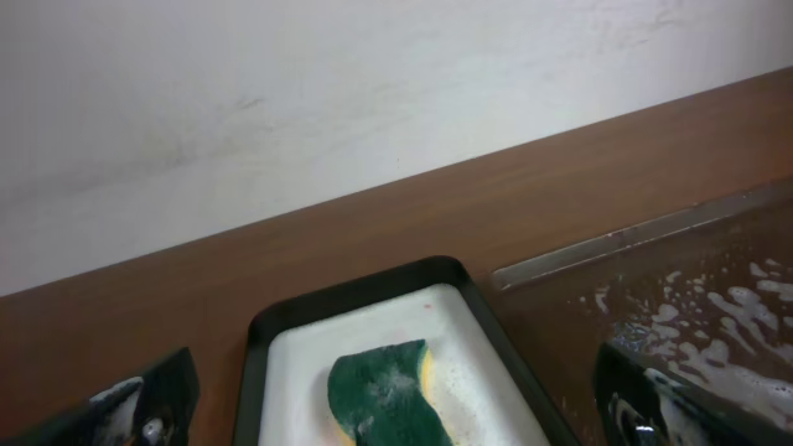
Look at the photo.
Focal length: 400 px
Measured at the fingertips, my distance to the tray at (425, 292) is twenty-seven centimetres.
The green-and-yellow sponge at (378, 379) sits nineteen centimetres from the gripper's fingertips.
